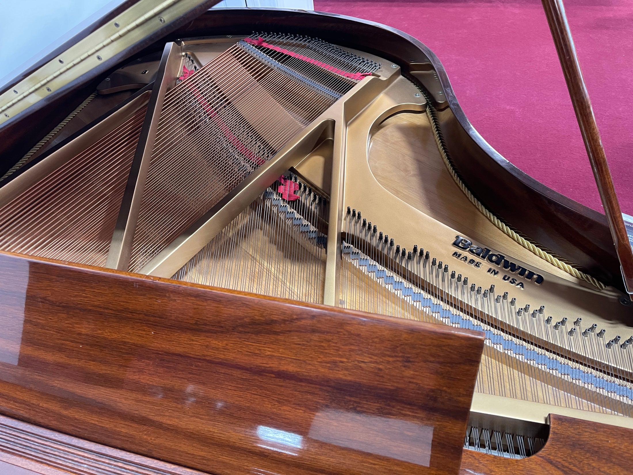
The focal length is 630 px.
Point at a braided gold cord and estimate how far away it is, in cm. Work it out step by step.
Pixel: (496, 219)
Endpoints: (426, 96), (599, 289)
Apparent size = √((599 - 426)² + (289 - 96)²) = 259 px
Physical size ≈ 65.0 cm
Distance from the camera = focal length × physical size / apparent size = 630 × 65.0 / 259 = 158.1 cm
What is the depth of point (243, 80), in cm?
200.4
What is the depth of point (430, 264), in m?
1.479
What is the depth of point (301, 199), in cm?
171.0
